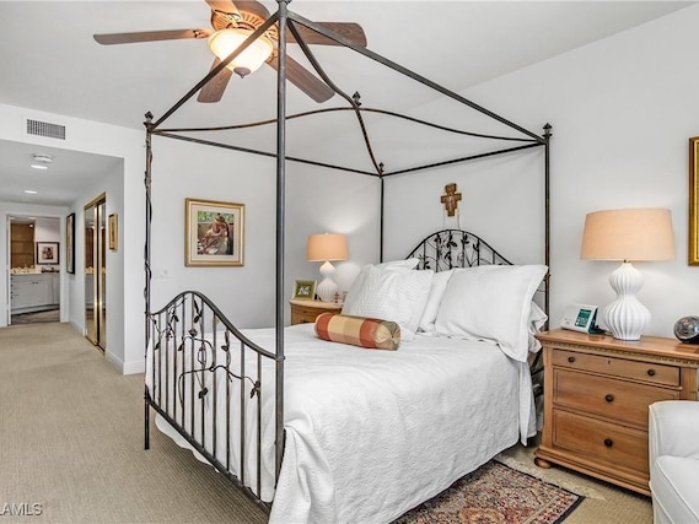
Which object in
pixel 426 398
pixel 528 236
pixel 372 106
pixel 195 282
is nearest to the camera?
pixel 426 398

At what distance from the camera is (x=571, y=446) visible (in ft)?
7.50

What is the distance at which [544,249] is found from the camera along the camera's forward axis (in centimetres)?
288

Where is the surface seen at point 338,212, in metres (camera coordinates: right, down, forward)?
(-0.12, -0.53, 4.62)

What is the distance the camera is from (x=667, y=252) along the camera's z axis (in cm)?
214

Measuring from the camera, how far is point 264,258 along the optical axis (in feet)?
17.1

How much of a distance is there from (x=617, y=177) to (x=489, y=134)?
0.98 meters

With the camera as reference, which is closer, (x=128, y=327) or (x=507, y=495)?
(x=507, y=495)

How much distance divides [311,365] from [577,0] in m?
2.32

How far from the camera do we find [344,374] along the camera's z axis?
69.1 inches

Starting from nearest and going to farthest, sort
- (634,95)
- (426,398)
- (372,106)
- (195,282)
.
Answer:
(426,398)
(634,95)
(372,106)
(195,282)

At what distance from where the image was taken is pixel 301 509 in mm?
1457

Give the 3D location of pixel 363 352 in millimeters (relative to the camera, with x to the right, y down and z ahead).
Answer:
(70, 472, 2242)

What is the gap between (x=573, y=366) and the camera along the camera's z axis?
2.29 m

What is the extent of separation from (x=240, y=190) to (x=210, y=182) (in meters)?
0.36

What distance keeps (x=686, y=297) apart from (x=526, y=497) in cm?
136

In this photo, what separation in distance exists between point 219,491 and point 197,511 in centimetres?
17

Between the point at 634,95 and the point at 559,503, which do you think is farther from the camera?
the point at 634,95

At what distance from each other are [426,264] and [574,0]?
6.66 feet

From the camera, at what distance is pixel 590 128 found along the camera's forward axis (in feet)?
8.83

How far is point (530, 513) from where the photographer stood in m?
1.97

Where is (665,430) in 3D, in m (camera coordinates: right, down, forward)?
(1.20, 0.64, 1.64)

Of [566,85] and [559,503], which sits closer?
[559,503]
